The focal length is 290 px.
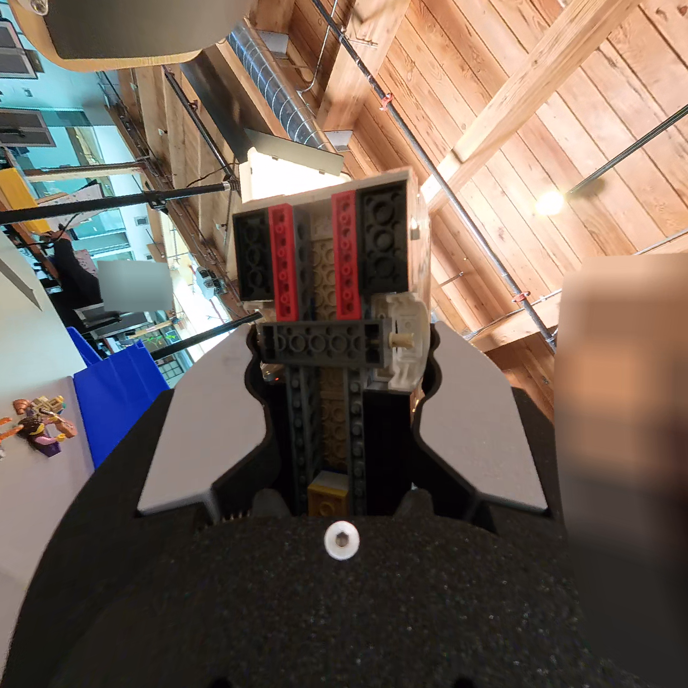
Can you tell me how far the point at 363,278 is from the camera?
98 millimetres

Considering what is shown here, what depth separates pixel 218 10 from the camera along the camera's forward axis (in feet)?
1.44

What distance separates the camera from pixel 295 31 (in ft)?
9.68

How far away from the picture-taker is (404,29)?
2.22 m

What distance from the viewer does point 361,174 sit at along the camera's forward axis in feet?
9.94

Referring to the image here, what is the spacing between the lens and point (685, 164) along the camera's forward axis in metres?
1.51

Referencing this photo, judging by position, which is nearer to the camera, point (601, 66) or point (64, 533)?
point (64, 533)

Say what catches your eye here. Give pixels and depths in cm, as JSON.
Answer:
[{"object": "brick model", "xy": [327, 260], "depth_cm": 10.6}]

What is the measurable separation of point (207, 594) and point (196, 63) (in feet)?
14.51

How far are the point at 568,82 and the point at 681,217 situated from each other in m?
1.01

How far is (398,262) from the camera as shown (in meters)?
0.09

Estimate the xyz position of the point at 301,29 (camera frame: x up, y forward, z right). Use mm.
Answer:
(3144, 2889, -429)

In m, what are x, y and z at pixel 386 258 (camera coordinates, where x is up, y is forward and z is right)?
(0.028, 0.095, 0.014)

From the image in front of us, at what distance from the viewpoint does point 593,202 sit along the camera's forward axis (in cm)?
182.6

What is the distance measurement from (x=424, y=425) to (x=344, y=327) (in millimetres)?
42

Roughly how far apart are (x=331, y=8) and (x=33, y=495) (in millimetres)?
3888

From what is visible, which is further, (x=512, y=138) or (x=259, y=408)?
(x=512, y=138)

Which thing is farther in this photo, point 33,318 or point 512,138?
point 512,138
